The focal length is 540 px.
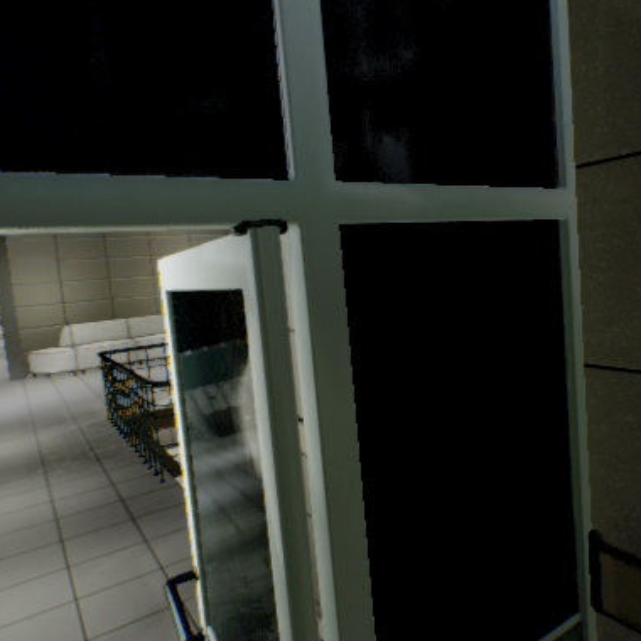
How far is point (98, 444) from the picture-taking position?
715cm

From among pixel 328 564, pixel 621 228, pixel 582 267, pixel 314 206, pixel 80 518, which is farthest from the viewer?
pixel 80 518

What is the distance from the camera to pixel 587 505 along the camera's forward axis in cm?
129

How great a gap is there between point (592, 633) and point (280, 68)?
1511mm

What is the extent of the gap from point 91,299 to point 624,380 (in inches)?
557

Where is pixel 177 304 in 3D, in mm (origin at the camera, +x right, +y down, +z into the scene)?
(-402, -48, 1662)

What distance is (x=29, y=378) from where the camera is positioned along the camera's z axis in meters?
13.4

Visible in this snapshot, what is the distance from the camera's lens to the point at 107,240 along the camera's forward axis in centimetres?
1404

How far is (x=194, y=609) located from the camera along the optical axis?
3318 millimetres

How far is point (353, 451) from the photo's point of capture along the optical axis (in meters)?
0.96

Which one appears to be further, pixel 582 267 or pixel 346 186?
pixel 582 267

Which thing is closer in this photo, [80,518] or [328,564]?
[328,564]

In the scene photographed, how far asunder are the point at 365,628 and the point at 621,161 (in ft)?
3.60

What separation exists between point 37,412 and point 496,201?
32.2 ft

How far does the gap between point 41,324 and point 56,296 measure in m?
0.72

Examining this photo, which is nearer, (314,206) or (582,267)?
(314,206)

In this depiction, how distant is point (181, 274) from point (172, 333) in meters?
0.35

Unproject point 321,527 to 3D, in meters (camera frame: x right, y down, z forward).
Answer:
(0.01, 0.37, 0.97)

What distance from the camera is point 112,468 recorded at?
6.15 m

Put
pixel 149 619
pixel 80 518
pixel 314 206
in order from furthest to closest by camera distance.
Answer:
pixel 80 518
pixel 149 619
pixel 314 206

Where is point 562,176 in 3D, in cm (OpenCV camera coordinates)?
(58, -35, 122)

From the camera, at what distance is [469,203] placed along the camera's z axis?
3.50 ft

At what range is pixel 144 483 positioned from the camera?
556 cm
